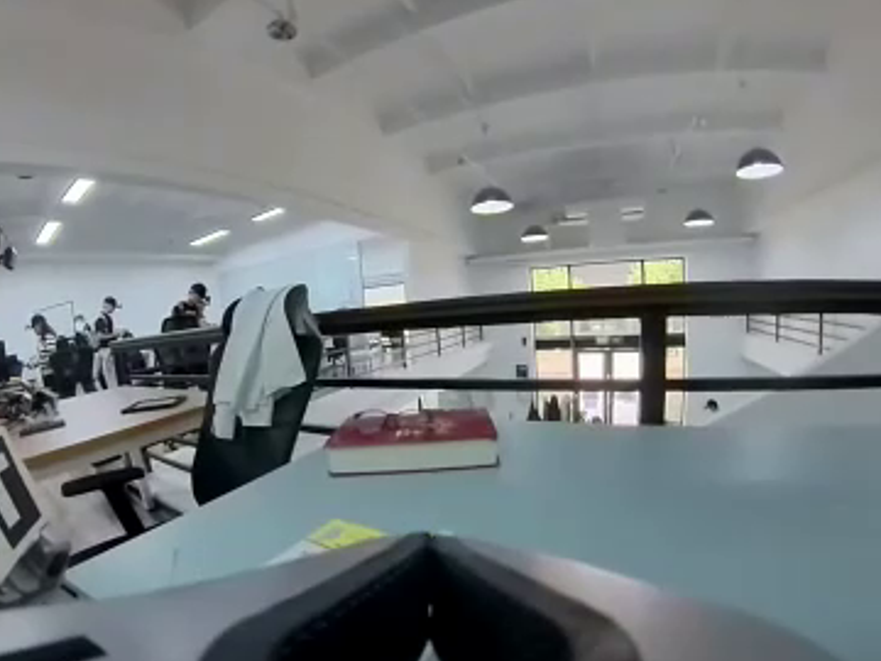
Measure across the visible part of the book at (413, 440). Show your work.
Actual size ≈ 26.1 cm
Opposite edges: (328, 445), (494, 437)
Size in pixels = √((494 − 328)² + (445 − 437)²) = 166 px
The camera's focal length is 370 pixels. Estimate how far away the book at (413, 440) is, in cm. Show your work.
Depth = focal length × actual size ÷ size in pixels = 370 × 26.1 ÷ 166 = 58.2 cm
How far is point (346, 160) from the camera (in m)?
3.940
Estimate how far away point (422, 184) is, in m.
5.301
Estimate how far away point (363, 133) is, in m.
4.115
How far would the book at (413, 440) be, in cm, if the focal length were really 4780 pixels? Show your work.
Depth = focal length × actual size ÷ size in pixels = 4780 × 26.1 ÷ 166 = 751.6 cm
